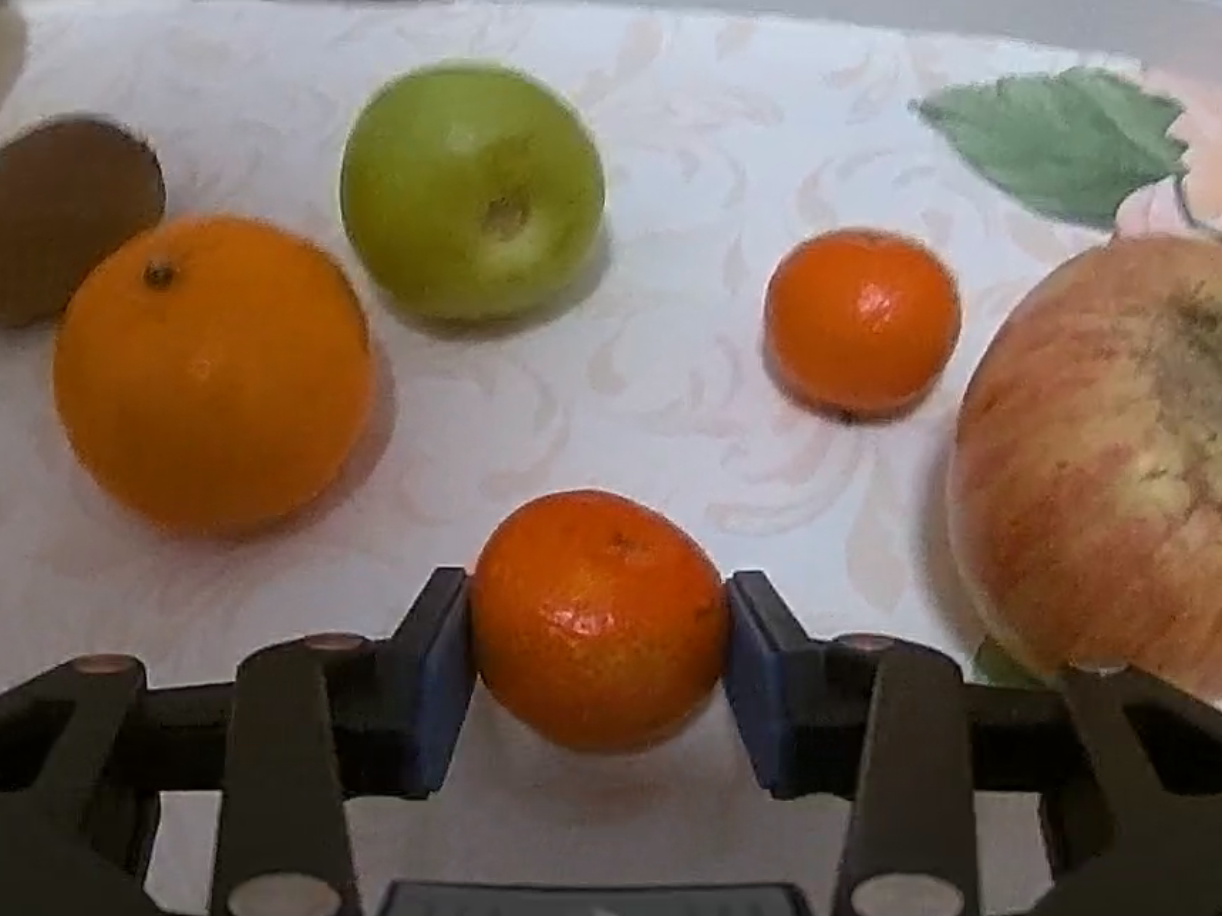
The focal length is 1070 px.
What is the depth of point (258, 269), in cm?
17.4
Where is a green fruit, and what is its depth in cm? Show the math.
Pixel: (471, 178)
Edge pixels: (340, 192), (603, 192)
Size in the image = 603 - 340 = 263 px
Actual size ≈ 5.2 cm
Depth = focal length · actual size / size in the image = 1070 · 5.2 / 263 = 21.2 cm
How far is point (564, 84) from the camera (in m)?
0.28
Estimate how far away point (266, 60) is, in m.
0.30
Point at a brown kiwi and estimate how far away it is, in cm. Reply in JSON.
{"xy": [67, 191], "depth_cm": 22.4}
